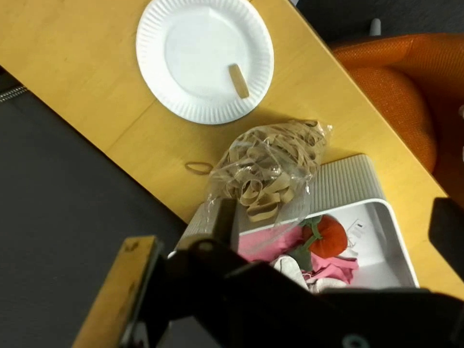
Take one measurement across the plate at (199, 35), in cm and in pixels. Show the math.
True span ≈ 22.4 cm
Opposite edges: (138, 62), (273, 62)
Span in the image = 273 − 138 = 135 px
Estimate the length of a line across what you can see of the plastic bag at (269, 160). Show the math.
True span ≈ 15.2 cm
Opposite edges: (260, 226), (274, 125)
Span in the image = √((274 − 260)² + (226 − 125)²) = 102 px
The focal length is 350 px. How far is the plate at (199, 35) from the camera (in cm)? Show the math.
Distance from the camera = focal length × true span / span in the image = 350 × 22.4 / 135 = 58.1 cm
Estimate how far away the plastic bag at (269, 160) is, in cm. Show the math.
Distance from the camera = focal length × true span / span in the image = 350 × 15.2 / 102 = 52.2 cm
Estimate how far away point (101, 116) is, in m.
0.66
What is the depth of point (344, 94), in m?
0.58
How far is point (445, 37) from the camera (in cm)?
57.5
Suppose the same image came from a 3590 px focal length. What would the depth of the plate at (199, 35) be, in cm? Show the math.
Distance from the camera = focal length × true span / span in the image = 3590 × 22.4 / 135 = 595.7 cm
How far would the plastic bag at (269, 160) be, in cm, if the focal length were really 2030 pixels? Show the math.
Distance from the camera = focal length × true span / span in the image = 2030 × 15.2 / 102 = 302.5 cm
